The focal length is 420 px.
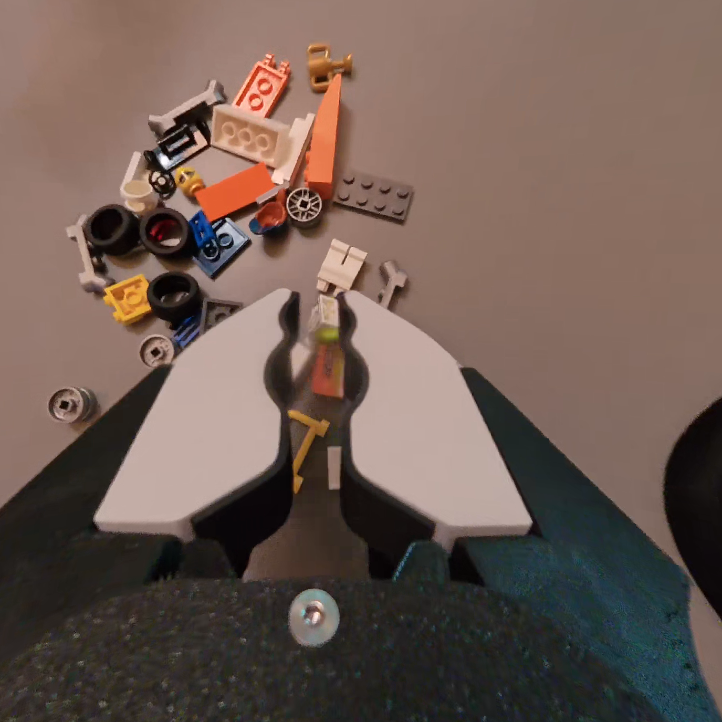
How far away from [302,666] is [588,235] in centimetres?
19.6

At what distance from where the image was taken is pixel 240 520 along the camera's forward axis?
0.225 ft

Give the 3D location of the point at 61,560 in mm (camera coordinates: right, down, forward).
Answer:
(-41, 27, 57)

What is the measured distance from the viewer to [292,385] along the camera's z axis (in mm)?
171

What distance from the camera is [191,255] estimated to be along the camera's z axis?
17.2 cm

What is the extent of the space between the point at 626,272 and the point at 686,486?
86mm

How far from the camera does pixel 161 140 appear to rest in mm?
169

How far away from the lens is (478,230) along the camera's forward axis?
0.607ft

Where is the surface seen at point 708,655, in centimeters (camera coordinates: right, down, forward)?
(12.9, 10.9, 18.5)

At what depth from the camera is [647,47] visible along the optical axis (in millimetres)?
194

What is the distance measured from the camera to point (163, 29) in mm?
177

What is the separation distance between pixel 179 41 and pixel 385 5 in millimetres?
98

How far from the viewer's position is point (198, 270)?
0.174 meters

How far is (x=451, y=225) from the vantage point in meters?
0.184

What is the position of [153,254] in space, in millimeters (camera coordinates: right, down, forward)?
(-91, -48, 173)

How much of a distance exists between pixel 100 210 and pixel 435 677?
0.616 feet
